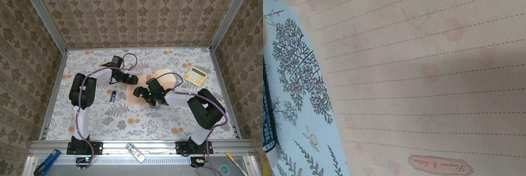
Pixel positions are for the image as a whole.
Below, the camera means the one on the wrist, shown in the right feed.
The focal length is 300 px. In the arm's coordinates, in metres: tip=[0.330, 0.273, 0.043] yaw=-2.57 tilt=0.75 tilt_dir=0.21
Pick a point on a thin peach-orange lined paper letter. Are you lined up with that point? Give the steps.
Thin peach-orange lined paper letter: at (453, 17)
Spot straight below the gripper: (470, 129)
Gap right in the picture ≈ -0.007 m
Gap up in the picture ≈ 0.043 m
Picture right, in the arm's axes = (cos(yaw), sin(yaw)) = (cos(-2.57), sin(-2.57)) = (-0.841, -0.541)
Picture up, in the arm's axes = (-sin(yaw), cos(yaw)) = (0.541, -0.841)
Move = gap right · picture right + gap up · picture up = -0.007 · (-0.841, -0.541) + 0.043 · (0.541, -0.841) = (0.029, -0.032) m
New position = tip + move = (0.330, 0.273) + (0.029, -0.032) = (0.359, 0.241) m
Distance to move = √(0.029² + (-0.032)²) = 0.043 m
Lined up (within 0.02 m)? 0.043 ≥ 0.02, so no
